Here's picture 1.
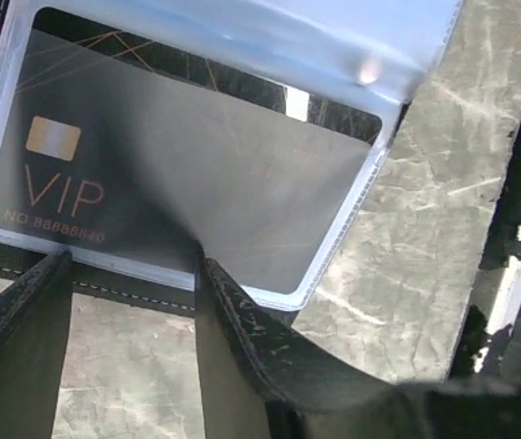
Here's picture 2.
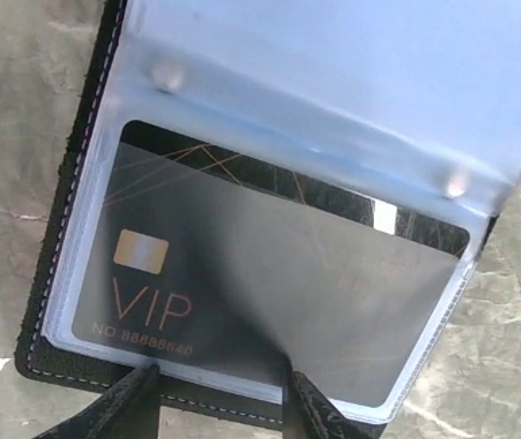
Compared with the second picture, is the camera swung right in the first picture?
yes
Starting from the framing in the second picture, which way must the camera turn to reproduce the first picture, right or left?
right
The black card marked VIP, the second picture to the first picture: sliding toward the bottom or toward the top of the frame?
toward the top
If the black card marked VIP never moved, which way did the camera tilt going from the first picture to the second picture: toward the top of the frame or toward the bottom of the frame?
toward the top of the frame
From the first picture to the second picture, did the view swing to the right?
no
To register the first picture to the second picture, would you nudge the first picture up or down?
down
